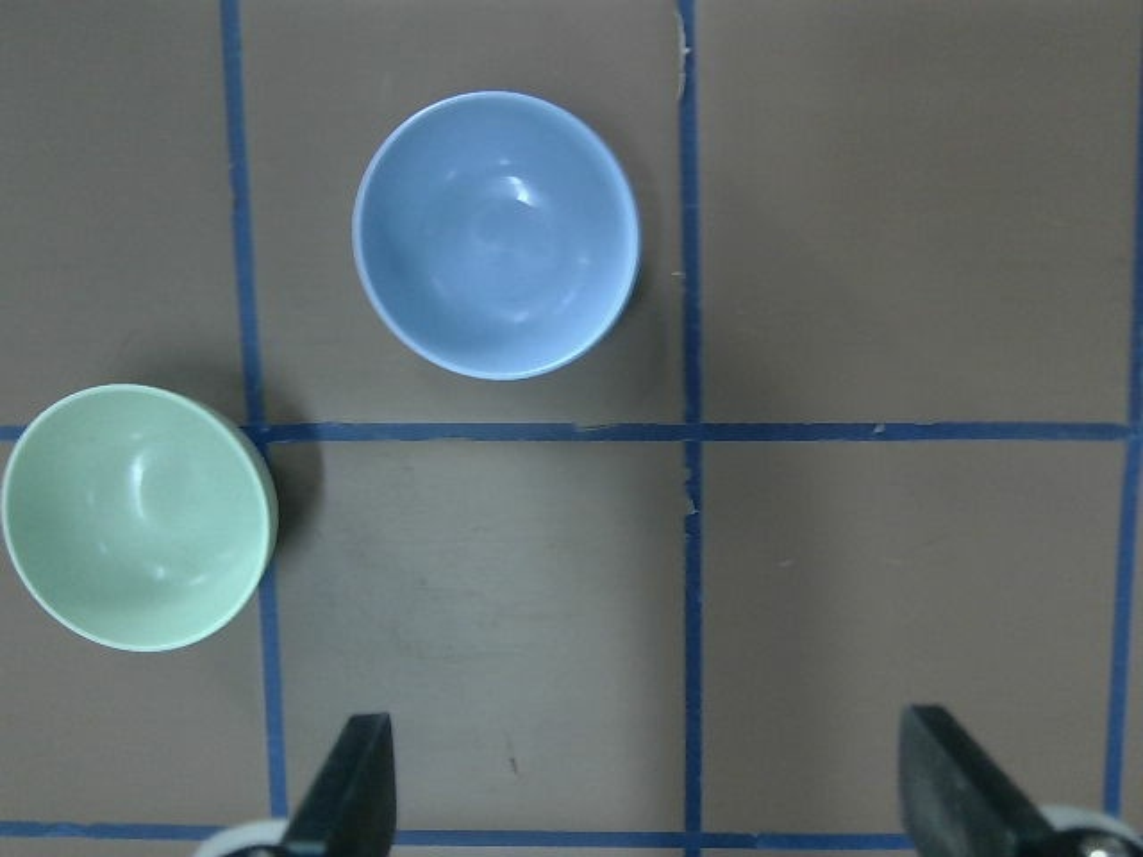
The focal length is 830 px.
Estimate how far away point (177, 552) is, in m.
0.462
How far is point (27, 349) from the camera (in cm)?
46.3
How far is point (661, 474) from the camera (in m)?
0.460
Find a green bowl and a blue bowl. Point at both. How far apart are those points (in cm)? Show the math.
Green bowl: at (140, 504), depth ~ 45.9 cm
Blue bowl: at (497, 218), depth ~ 43.6 cm
Gap across the image ~ 25.2 cm
Depth gap = 45.9 - 43.6 = 2.3 cm
Straight-line distance = sqrt(gap across the image**2 + depth gap**2) = sqrt(25.2**2 + 2.3**2) = 25.3 cm
